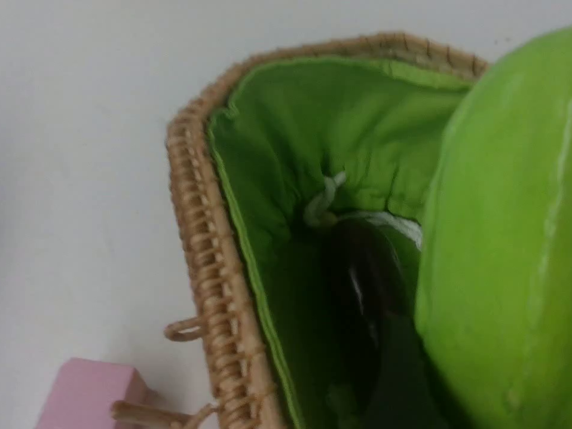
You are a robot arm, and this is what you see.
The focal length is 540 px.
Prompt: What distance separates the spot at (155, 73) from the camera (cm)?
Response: 48.2

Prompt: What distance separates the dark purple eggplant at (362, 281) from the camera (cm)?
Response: 29.1

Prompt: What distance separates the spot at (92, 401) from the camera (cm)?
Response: 28.1

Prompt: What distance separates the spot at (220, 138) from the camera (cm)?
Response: 25.0

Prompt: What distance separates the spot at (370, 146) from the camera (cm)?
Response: 31.4

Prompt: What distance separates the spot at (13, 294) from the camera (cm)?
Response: 34.2

